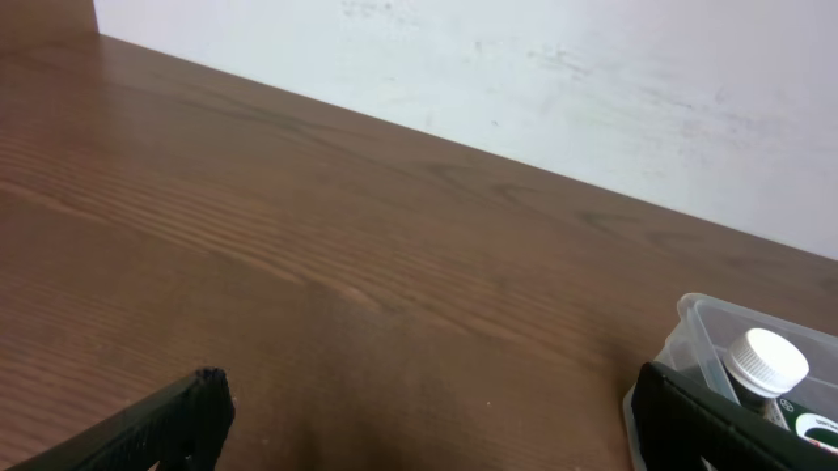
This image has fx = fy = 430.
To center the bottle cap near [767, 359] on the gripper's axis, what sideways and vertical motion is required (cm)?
17.4 centimetres right / 7.6 centimetres down
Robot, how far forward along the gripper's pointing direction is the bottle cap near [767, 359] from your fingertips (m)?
0.092 metres
